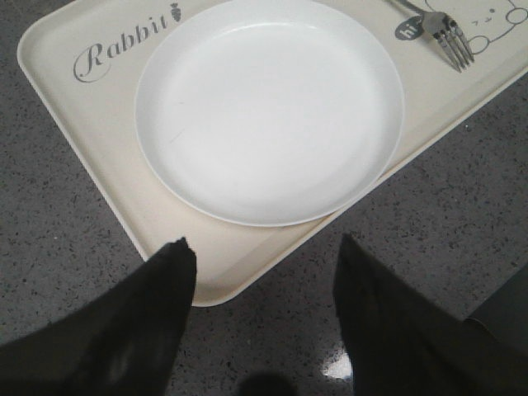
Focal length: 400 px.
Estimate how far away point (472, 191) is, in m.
0.267
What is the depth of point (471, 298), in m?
0.242
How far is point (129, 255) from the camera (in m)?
0.259
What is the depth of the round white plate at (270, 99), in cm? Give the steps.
Physical span ≈ 18.2 cm
Edge pixels: (136, 113), (403, 113)
Apparent span = 403 − 136 = 267 px
Distance from the camera = focal length × physical span ÷ apparent span = 400 × 18.2 ÷ 267 = 27.3 cm
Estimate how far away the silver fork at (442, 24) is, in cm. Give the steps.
Physical span ≈ 2.2 cm
Edge pixels: (431, 34), (451, 17)
Apparent span = √((451 − 431)² + (34 − 17)²) = 26 px
Distance from the camera = focal length × physical span ÷ apparent span = 400 × 2.2 ÷ 26 = 33.8 cm
